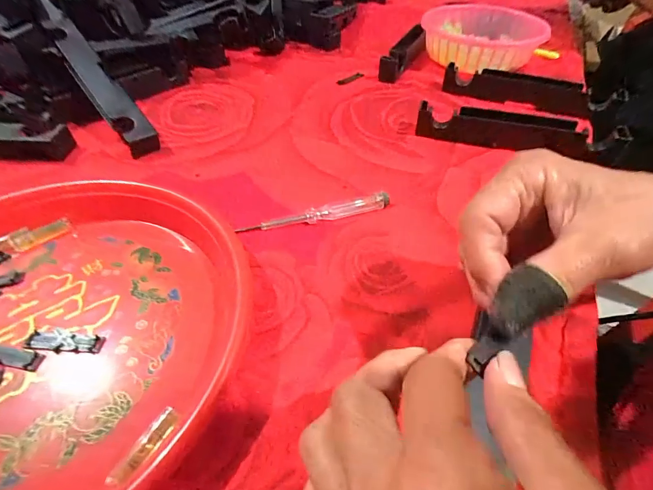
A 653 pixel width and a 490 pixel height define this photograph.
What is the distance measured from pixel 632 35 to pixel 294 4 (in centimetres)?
65.2

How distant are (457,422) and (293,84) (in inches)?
17.93

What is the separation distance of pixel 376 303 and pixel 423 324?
0.034 meters

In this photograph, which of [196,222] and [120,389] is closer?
[120,389]

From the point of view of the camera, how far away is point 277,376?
21.4cm

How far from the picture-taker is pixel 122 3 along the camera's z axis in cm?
42.6

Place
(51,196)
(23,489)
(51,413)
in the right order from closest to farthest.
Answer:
1. (23,489)
2. (51,413)
3. (51,196)

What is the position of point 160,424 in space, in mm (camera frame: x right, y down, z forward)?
(-86, 93, 188)

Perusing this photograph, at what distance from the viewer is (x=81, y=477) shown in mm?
173

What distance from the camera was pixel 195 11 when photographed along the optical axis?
18.78 inches

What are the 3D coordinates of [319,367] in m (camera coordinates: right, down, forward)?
(-0.004, 0.074, 0.219)

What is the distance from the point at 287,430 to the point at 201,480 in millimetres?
46

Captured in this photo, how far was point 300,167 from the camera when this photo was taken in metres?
0.359

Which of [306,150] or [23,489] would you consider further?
[306,150]

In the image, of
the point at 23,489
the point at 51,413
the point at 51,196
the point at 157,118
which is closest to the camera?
the point at 23,489

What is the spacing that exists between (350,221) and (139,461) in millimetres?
209

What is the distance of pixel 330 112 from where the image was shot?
17.01 inches

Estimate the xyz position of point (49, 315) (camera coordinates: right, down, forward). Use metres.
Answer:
(-0.180, 0.046, 0.237)

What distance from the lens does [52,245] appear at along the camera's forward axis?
0.909ft

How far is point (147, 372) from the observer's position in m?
0.213

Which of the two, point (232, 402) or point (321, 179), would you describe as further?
point (321, 179)

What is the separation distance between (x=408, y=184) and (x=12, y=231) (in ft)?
1.072

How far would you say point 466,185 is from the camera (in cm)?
32.9
